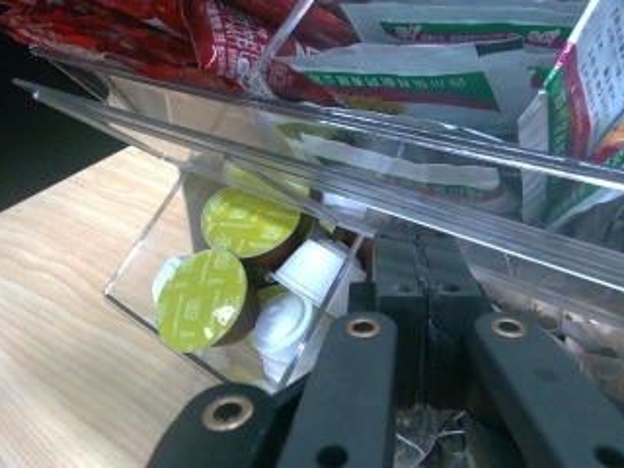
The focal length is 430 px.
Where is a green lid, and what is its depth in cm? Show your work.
Location: (199, 305)
Opposite edges: (169, 346), (234, 256)
Size in the image = sqrt((234 - 169)^2 + (346 - 256)^2) = 111 px
True size ≈ 5.3 cm
Depth = focal length * true size / size in the image = 430 * 5.3 / 111 = 20.5 cm
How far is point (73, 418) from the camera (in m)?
0.27
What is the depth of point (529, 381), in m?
0.06
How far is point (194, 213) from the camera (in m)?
0.26
